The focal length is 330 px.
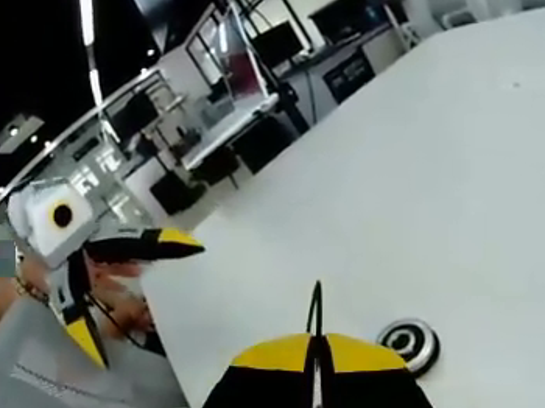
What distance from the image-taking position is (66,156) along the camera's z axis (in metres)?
4.518

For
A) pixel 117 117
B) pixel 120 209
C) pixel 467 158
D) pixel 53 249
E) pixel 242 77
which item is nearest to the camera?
pixel 53 249

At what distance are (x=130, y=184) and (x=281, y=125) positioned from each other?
7.563 feet

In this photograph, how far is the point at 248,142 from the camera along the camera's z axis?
279.3 centimetres

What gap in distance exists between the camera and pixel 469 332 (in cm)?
17.9

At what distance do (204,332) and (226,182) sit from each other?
3584mm

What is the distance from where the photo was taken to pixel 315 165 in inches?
22.41

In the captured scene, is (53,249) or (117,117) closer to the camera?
(53,249)

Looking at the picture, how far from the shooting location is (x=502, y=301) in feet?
0.583

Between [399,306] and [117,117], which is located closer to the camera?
[399,306]

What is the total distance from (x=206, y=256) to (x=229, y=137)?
1.015 ft

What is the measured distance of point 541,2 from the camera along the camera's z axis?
1346 millimetres

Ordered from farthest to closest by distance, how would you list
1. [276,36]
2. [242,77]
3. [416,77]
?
[276,36] > [242,77] > [416,77]

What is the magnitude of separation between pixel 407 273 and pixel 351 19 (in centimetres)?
302.8

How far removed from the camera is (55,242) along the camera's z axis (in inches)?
10.69

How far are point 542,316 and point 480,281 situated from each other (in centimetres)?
6.0

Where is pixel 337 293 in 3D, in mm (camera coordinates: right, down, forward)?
(57, 83, 289)

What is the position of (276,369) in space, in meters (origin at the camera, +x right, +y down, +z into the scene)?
(0.000, 0.045, 0.081)

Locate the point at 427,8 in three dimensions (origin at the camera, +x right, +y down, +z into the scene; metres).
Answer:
(1.139, -1.473, 1.964)

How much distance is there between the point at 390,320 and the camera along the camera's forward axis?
23.0 cm

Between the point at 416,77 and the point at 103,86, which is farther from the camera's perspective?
the point at 103,86

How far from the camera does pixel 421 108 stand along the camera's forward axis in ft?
1.685

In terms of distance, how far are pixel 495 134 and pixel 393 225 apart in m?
0.177
